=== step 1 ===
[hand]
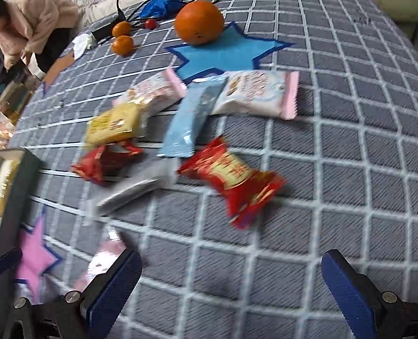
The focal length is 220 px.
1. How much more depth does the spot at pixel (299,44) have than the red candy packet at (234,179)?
9.1 centimetres
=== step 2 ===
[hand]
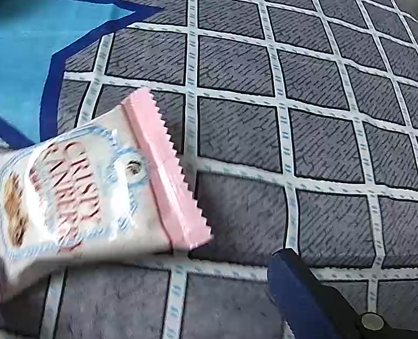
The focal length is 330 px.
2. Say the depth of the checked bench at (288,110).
15.0 centimetres
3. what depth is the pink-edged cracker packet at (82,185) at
9.9 centimetres
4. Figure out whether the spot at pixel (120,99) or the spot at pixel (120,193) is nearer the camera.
the spot at pixel (120,193)
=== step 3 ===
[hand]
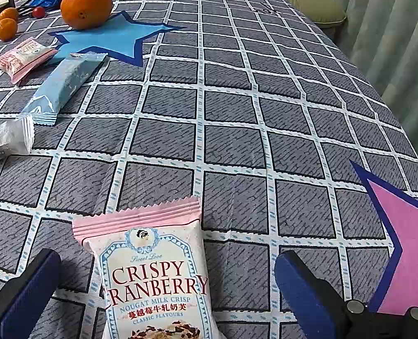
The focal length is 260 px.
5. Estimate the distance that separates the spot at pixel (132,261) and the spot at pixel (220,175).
6.8 centimetres
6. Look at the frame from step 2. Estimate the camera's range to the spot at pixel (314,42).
17.6 centimetres
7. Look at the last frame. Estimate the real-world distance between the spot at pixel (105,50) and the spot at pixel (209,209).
18.6 centimetres
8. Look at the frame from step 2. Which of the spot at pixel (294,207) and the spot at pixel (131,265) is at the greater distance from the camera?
the spot at pixel (294,207)
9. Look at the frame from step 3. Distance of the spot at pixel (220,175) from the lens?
14.1 centimetres
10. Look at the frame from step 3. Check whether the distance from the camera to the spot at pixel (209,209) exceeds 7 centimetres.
yes
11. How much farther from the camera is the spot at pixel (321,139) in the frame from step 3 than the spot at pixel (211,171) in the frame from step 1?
3.1 centimetres
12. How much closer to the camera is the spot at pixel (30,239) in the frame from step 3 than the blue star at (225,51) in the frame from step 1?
14.2 centimetres
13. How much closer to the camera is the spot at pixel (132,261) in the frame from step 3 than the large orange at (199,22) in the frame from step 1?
12.4 centimetres
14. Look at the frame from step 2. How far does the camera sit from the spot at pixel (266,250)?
12.2 centimetres
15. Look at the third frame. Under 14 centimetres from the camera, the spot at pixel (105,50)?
no
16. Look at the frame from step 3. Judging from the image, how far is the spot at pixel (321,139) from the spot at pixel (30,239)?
19.3 centimetres
